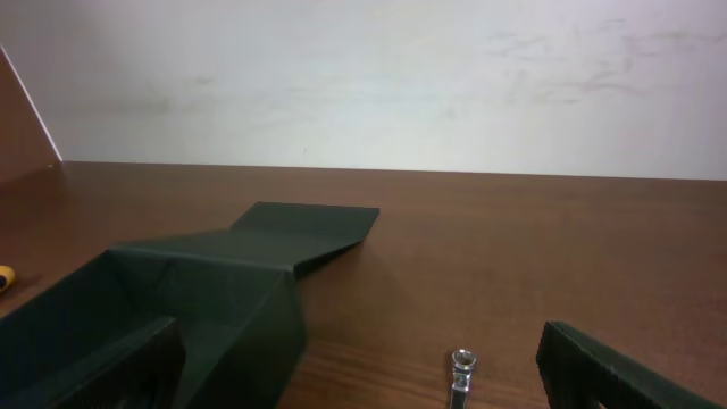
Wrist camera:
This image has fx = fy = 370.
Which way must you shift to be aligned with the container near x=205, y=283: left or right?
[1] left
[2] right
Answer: 1
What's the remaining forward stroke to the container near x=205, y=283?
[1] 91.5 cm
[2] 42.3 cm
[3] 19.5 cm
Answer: 3
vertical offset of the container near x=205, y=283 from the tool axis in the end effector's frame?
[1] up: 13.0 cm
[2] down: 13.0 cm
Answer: 2
